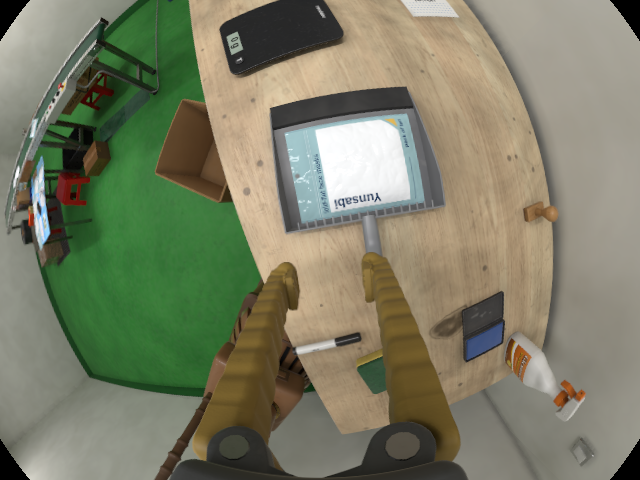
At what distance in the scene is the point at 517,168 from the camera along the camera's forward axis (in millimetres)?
319

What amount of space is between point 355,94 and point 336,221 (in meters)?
0.219

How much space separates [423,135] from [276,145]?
241 mm

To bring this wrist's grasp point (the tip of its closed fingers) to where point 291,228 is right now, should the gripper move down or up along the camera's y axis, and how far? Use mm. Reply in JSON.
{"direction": "up", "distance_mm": 57}

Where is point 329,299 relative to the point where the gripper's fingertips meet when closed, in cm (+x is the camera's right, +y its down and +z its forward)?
(0.7, 6.6, 16.1)

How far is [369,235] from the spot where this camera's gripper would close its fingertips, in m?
0.111

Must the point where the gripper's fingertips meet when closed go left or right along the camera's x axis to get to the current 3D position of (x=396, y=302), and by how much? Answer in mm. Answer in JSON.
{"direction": "right", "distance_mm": 35}

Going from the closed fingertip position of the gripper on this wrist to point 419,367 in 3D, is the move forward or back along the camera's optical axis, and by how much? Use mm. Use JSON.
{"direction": "back", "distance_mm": 159}

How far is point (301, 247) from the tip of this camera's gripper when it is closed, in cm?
15.5

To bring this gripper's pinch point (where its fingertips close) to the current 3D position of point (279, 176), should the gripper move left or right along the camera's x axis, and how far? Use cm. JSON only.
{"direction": "left", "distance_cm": 7.3}

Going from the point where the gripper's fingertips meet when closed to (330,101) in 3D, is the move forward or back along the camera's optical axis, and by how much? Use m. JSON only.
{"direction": "forward", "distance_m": 0.097}

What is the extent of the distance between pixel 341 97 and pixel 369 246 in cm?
24.8

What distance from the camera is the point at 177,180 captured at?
898 mm

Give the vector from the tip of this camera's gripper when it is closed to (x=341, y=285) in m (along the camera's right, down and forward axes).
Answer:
(0.027, 0.040, 0.155)

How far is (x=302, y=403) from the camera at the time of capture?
127.7 centimetres

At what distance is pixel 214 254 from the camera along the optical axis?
135.6cm

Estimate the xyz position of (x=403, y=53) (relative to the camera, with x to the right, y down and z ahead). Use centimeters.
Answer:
(15.4, -34.4, 29.9)

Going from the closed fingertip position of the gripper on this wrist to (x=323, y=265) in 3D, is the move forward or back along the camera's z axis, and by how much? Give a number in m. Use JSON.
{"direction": "forward", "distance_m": 0.151}

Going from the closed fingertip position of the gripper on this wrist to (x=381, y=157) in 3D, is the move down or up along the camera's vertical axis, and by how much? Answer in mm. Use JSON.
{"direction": "up", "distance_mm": 161}

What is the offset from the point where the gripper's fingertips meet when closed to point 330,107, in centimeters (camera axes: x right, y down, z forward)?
(0.7, -25.5, 9.7)
